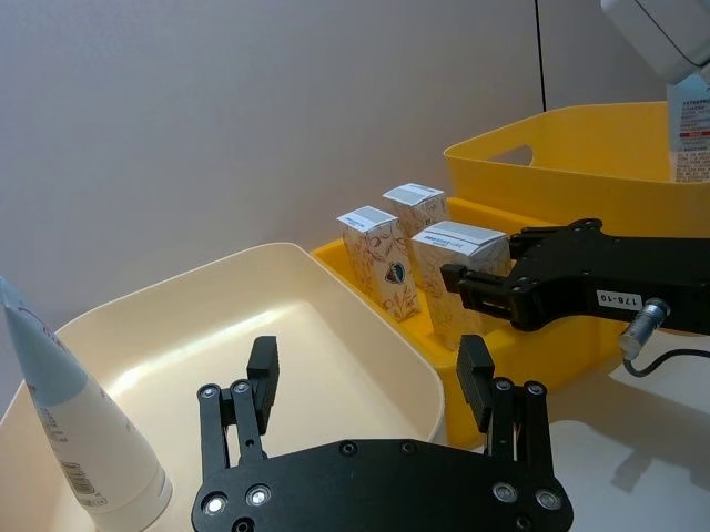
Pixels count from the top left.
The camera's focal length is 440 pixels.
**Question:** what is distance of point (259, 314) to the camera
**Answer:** 18.8 inches or so.

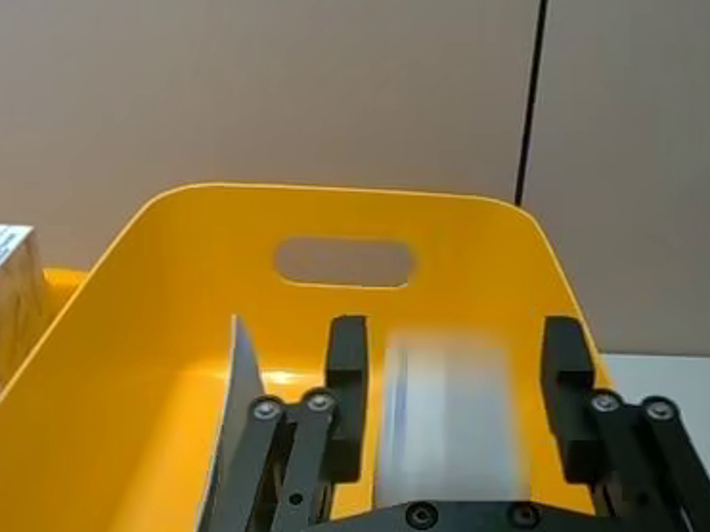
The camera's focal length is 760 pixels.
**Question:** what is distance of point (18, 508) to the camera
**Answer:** 10.3 inches or so.

